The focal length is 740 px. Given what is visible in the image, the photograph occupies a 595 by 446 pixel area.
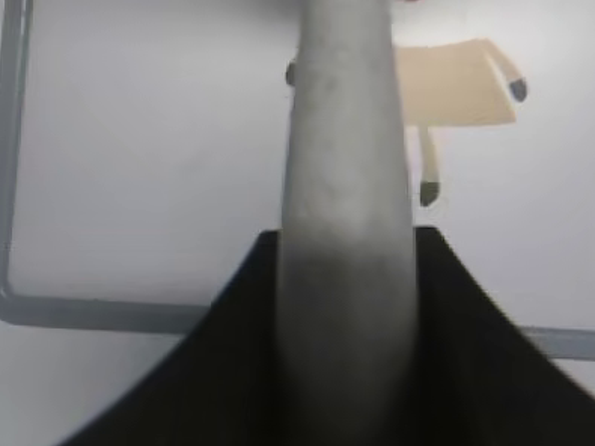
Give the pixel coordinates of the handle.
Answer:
[348, 95]

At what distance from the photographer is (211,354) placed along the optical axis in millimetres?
86

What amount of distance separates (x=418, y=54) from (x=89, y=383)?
5.10 inches

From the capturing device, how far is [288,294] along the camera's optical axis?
0.323ft

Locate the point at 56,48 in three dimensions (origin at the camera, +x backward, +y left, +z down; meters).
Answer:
(-0.213, 0.068, -0.050)

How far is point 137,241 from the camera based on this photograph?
21.1cm

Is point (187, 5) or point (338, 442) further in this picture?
point (187, 5)

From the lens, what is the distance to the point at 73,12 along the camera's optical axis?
0.696ft

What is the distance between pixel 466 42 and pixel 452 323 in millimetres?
130

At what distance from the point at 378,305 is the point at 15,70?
0.16 meters

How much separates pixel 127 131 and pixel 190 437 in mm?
153

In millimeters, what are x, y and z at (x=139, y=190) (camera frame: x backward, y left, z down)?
(-211, 44, -9)

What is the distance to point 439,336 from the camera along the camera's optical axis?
0.09 m

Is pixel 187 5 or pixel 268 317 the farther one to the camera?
pixel 187 5

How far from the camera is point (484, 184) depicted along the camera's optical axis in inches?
7.88

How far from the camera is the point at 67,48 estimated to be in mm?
212

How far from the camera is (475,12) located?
0.654 feet
